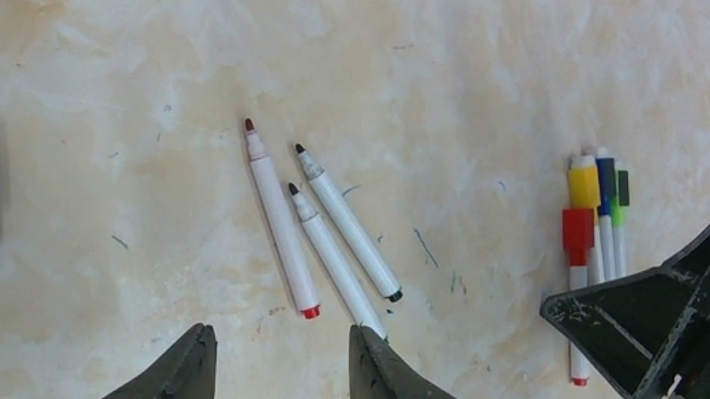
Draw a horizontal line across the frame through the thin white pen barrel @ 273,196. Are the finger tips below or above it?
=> Below
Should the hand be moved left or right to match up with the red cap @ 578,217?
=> Right
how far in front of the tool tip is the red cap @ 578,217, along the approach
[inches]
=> 6.4 in
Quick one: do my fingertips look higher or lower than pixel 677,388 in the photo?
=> Higher
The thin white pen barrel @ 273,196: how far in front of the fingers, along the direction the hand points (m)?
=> 0.101 m
